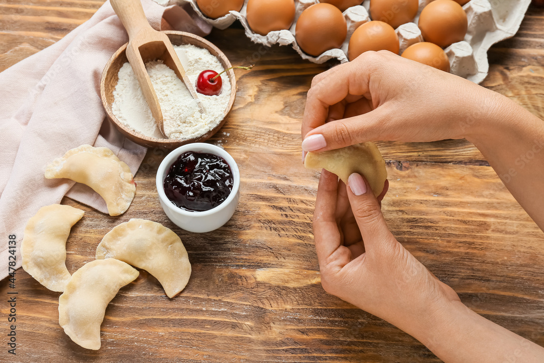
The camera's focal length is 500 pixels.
Range to pixel column 187, row 213?
Answer:
38.6cm.
how far the red cherry at column 212, row 81 from pixel column 501, row 207
Answer:
28.0cm.
Depth estimate for the wooden bowl at column 114, row 78, please.
Answer:
45.6cm.
How much distance separates the camera from the dumpling dough at column 149, row 252?
Answer:
40.6cm.
How far is the red cherry at column 212, row 81 from me, looking through this camera?
Answer:
45.0cm.
From this vantage point, how far off is the small white bowl at column 198, row 216?
Answer:
38.7cm.
